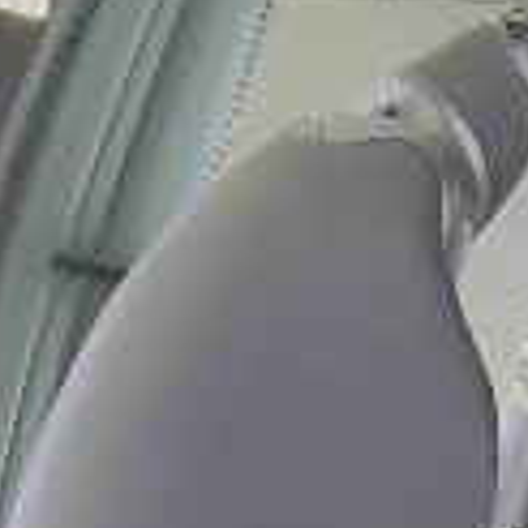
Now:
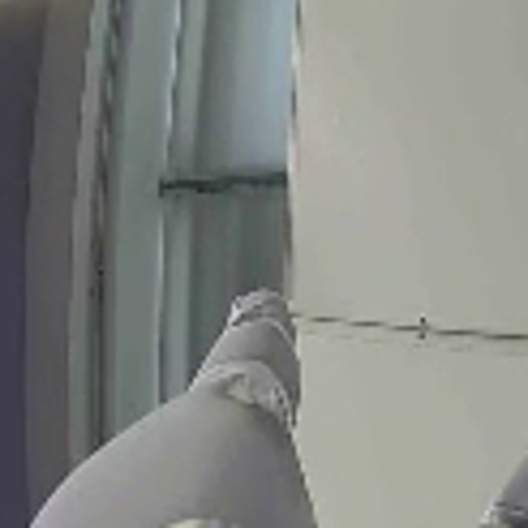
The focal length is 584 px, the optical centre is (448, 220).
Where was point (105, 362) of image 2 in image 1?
out of view
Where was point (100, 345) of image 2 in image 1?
out of view
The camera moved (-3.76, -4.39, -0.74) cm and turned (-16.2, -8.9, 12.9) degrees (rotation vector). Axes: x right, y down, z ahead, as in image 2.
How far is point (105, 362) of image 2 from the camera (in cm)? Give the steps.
Same point in image 1: out of view, so can't triangulate
Estimated depth ≈ 154.7 cm
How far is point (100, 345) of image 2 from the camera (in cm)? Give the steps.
Same point in image 1: out of view, so can't triangulate
Estimated depth ≈ 154.0 cm
